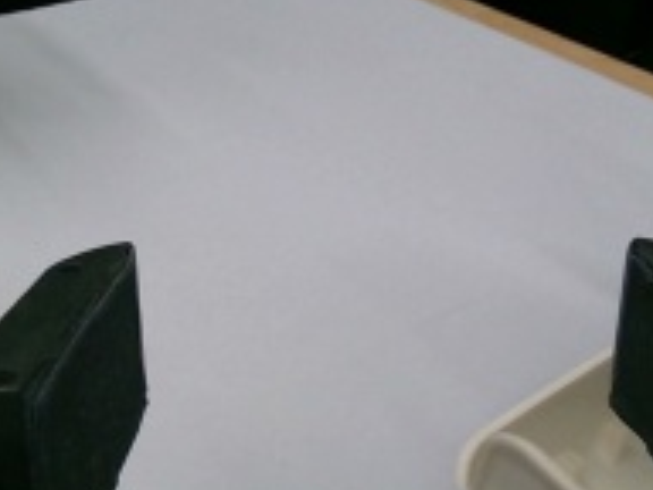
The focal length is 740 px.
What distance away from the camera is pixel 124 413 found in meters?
0.09

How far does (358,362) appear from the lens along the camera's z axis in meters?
0.30

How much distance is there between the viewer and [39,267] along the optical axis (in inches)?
13.54

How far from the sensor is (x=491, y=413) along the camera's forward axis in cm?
28.3

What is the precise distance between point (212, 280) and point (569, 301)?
16.2 centimetres

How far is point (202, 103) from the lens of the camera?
1.553ft

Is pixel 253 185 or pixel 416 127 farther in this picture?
pixel 416 127

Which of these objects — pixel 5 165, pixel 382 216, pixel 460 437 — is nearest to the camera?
pixel 460 437

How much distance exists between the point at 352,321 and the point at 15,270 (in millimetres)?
159

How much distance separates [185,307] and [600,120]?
0.30 metres

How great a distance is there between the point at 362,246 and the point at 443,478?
0.435 ft

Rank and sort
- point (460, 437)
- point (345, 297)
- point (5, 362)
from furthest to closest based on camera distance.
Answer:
point (345, 297)
point (460, 437)
point (5, 362)

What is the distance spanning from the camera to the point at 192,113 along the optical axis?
18.20 inches

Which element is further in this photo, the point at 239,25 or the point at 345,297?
the point at 239,25

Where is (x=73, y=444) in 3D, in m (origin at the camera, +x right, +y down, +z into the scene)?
(-0.025, 0.020, 0.073)

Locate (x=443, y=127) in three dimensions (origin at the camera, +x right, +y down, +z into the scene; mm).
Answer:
(72, -73, 458)

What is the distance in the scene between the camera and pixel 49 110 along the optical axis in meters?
0.46

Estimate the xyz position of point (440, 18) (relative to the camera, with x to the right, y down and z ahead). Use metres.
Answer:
(0.092, -0.184, 0.599)

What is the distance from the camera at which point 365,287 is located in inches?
13.30

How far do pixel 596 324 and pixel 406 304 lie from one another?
8.3cm

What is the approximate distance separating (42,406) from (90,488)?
16mm

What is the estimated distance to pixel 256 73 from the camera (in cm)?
51.1
